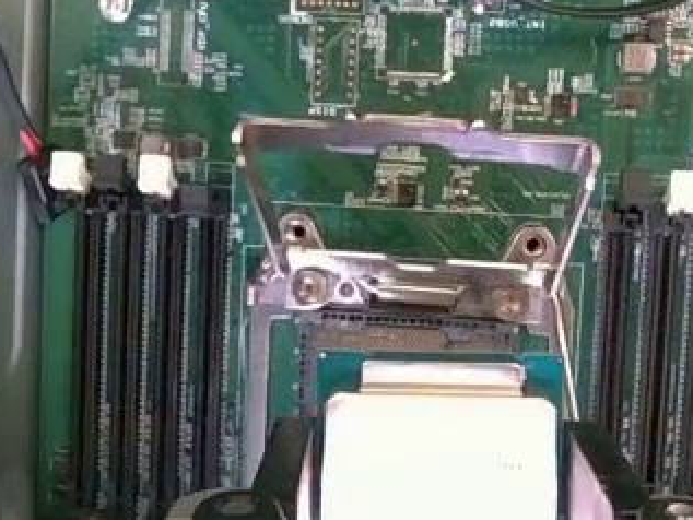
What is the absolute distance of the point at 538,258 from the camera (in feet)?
0.667

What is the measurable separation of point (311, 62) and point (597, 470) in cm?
11.9

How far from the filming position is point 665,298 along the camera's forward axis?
7.81 inches

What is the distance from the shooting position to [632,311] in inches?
7.88

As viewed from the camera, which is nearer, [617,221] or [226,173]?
[617,221]

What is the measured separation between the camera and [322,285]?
0.202 m

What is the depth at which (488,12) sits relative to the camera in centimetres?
20.0

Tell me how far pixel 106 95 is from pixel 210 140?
0.095ft

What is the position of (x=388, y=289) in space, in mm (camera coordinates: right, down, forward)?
(10, 7, 203)

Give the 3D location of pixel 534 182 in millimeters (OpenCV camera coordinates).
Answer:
(45, -18, 202)

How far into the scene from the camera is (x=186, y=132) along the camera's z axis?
211mm

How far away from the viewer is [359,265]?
0.201 m

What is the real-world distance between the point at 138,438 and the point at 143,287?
38 mm

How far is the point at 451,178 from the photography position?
205mm

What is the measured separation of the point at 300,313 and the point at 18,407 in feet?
0.246

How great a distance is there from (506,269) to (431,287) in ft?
0.058

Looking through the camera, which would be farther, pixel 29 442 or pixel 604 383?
pixel 29 442

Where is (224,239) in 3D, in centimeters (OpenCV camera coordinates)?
(-3.0, -0.5, 20.9)

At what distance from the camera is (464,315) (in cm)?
20.2

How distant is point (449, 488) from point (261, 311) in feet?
0.267
